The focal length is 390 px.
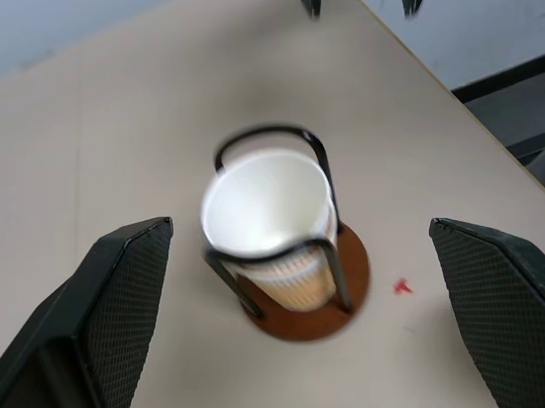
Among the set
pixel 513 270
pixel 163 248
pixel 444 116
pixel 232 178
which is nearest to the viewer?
pixel 513 270

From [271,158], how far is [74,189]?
0.956ft

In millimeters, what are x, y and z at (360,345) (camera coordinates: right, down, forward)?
(61, 98, 272)

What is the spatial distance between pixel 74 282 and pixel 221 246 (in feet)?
0.489

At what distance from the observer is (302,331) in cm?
28.0

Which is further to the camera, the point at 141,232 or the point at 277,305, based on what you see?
the point at 277,305

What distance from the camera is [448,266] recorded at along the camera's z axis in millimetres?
98

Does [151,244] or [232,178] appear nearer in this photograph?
[151,244]

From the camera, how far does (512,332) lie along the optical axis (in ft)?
0.236

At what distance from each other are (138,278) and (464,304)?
7.3 centimetres

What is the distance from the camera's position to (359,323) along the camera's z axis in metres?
0.280

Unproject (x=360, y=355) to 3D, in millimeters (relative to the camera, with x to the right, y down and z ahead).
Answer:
(60, 104, 269)

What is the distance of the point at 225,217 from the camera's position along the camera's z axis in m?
0.231

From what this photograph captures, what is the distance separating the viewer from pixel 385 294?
28.5cm

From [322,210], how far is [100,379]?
152 millimetres

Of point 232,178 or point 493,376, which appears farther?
point 232,178

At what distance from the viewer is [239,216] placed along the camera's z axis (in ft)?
0.793

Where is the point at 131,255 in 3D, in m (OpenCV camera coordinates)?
(-0.027, 0.010, 0.075)

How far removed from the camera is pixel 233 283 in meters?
0.234

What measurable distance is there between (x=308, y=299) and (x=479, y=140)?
205mm

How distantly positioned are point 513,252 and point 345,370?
0.218 metres

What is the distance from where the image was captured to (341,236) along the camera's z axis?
30.8cm

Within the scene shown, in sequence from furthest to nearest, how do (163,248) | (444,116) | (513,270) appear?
1. (444,116)
2. (163,248)
3. (513,270)
